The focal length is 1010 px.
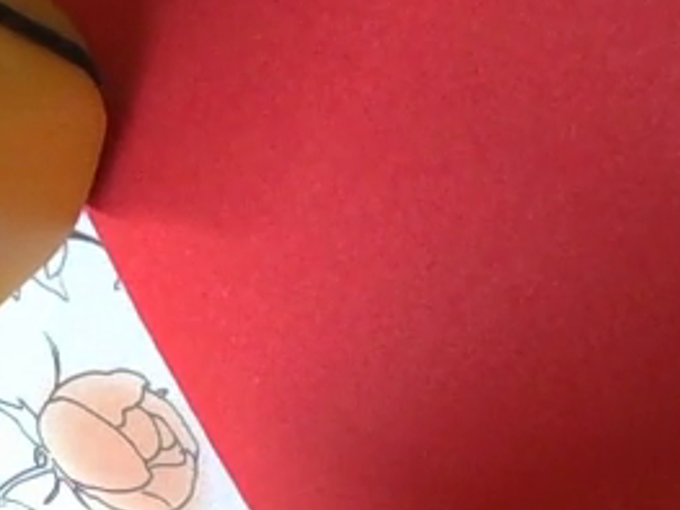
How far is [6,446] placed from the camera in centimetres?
10.3

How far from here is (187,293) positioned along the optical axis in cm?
8.4

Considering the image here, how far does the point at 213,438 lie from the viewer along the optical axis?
8.9cm

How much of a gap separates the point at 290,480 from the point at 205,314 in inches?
0.63

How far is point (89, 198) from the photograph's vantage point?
85 mm

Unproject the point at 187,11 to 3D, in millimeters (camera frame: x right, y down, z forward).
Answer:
(-11, -17, 75)

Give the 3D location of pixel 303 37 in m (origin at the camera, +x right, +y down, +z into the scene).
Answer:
(-0.002, -0.015, 0.071)

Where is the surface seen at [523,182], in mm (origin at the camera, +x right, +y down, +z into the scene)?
(12, -5, 67)

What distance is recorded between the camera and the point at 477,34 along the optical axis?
0.216 feet

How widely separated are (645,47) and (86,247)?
0.050 meters

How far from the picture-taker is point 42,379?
0.317 ft

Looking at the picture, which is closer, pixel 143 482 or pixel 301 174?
pixel 301 174

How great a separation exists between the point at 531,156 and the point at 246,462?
38 mm

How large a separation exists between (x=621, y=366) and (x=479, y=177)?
0.052 ft

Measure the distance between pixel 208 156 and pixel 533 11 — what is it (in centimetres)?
2.7

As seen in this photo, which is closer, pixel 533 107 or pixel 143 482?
pixel 533 107

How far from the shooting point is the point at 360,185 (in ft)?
0.238

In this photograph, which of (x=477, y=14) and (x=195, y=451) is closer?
(x=477, y=14)

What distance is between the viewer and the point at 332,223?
75 millimetres

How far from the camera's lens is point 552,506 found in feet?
0.240

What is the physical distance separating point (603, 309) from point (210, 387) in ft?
0.116
